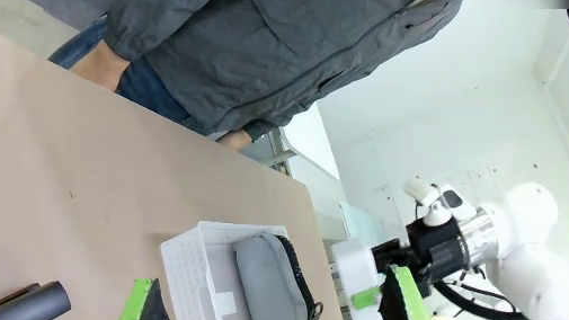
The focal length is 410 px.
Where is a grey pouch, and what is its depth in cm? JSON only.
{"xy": [265, 275], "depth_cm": 64.3}
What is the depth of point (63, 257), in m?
0.388
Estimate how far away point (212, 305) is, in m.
0.468
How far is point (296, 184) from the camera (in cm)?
112.5
